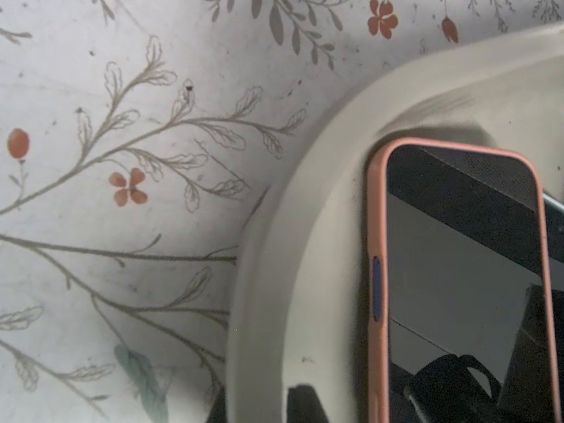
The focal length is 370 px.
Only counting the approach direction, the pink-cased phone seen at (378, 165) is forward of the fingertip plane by 2.3 inches.
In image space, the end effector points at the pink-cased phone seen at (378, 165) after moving up.
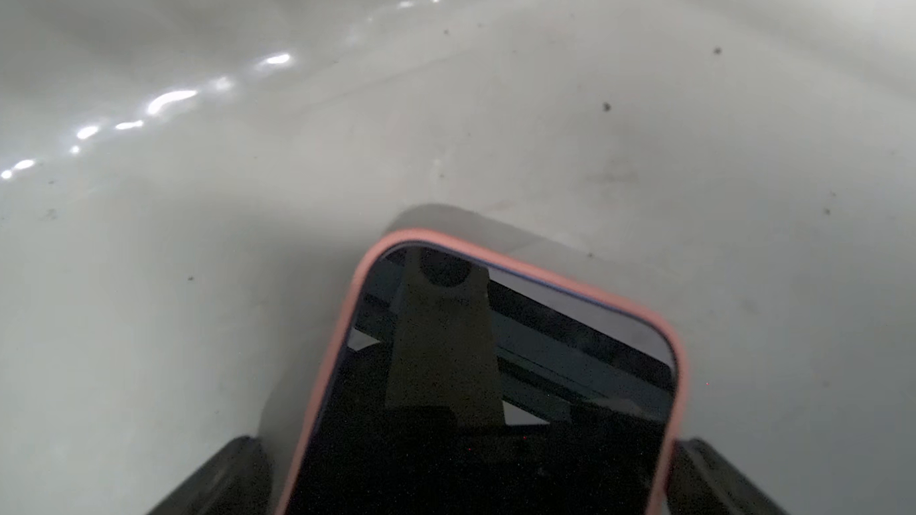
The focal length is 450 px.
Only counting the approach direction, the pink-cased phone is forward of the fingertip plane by 0.8 inches.
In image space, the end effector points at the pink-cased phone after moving up.
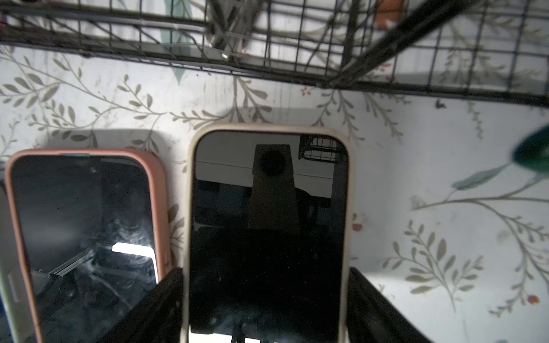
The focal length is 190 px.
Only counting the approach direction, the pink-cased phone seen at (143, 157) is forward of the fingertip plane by 0.8 inches.
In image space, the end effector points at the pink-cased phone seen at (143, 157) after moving up.
